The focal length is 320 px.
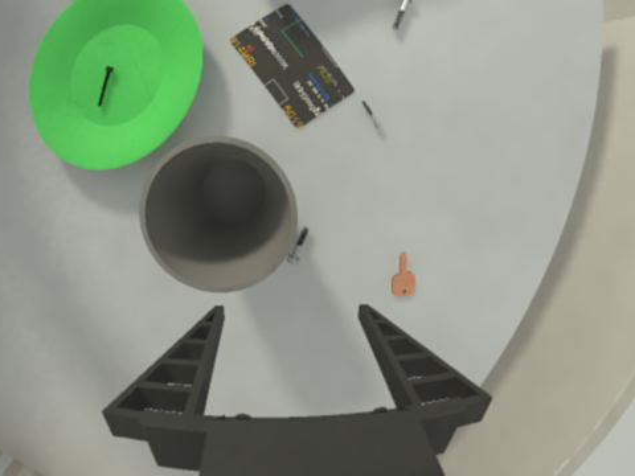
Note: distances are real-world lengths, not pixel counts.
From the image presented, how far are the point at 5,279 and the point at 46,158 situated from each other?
142mm

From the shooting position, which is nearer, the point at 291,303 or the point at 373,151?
the point at 373,151

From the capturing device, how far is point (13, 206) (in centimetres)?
19.8

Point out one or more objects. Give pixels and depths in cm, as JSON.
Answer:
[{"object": "card", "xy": [293, 65], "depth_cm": 21.0}, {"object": "plate", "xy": [135, 85], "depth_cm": 19.1}, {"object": "bolt", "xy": [298, 246], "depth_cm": 24.2}, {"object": "key", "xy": [402, 279], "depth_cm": 26.9}, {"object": "cup", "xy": [218, 214], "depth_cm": 22.9}]

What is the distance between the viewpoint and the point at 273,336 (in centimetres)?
26.9

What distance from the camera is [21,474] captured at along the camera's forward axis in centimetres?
26.8

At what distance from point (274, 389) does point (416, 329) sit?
0.147 meters

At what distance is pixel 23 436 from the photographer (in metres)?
0.270

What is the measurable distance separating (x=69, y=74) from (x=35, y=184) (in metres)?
0.099

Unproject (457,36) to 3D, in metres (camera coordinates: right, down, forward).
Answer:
(0.124, -0.169, 0.221)

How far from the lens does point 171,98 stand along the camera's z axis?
0.192 meters

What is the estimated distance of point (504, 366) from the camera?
492mm

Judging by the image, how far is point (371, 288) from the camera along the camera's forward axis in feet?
0.886

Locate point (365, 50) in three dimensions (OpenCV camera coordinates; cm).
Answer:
(4.0, -14.1, 21.5)

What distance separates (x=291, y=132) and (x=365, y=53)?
3.36 inches

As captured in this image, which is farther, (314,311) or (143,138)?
(314,311)

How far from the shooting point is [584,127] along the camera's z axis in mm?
264

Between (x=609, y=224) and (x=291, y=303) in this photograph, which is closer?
(x=291, y=303)
